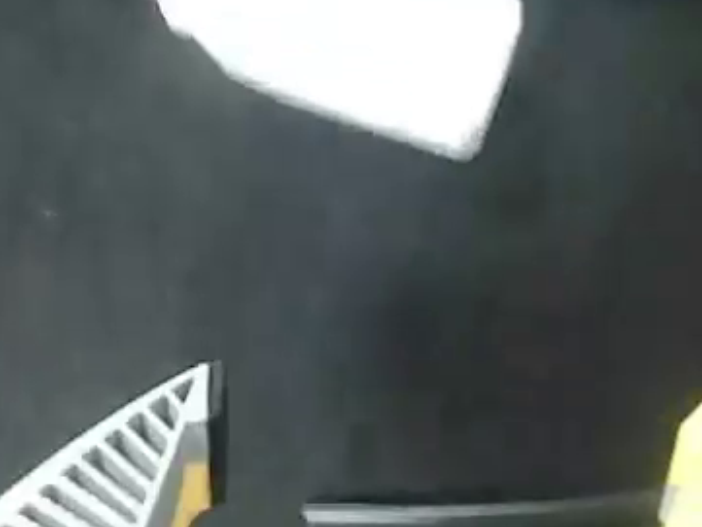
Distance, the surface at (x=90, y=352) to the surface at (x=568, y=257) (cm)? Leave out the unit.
10.2

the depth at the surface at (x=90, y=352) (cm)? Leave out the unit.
18.7

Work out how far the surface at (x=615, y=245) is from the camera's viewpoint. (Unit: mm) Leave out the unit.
175

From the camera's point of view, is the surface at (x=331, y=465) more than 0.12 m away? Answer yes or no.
Yes

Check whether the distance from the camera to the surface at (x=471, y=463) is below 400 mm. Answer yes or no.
Yes

